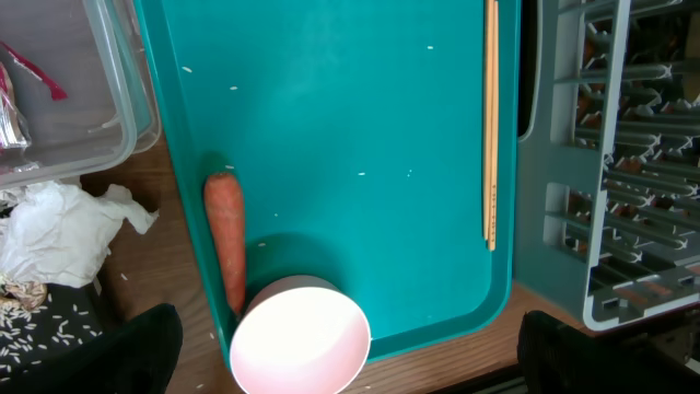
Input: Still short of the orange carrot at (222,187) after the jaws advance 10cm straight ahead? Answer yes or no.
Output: yes
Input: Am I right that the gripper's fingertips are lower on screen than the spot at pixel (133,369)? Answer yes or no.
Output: No.
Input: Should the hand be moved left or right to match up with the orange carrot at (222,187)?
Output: I'd say left.
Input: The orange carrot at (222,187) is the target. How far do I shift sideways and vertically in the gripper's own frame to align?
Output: The gripper should go 9.7cm left and 4.0cm down.
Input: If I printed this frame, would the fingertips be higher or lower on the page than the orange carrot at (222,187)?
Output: The fingertips are lower in the frame.
